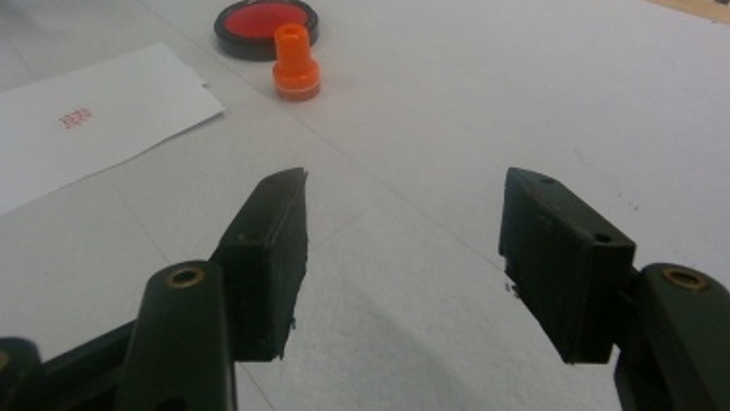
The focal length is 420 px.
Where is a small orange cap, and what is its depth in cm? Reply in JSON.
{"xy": [294, 69], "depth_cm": 22.8}
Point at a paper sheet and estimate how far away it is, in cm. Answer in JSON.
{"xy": [63, 127], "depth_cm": 22.4}
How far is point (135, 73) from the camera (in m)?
0.26
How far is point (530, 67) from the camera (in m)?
0.27
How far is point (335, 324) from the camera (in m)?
0.15
